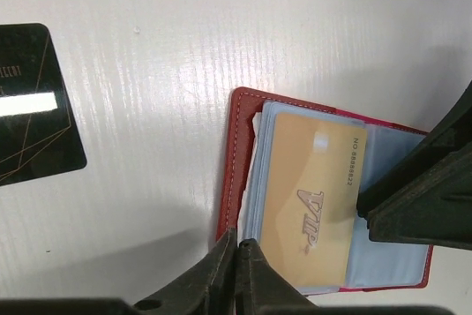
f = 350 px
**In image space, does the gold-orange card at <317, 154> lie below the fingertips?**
No.

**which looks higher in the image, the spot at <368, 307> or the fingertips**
In the image, the fingertips appear higher than the spot at <368, 307>.

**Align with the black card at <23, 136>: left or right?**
Going by the photo, left.

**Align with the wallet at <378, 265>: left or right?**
Going by the photo, right.

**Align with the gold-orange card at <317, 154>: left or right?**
Going by the photo, right.

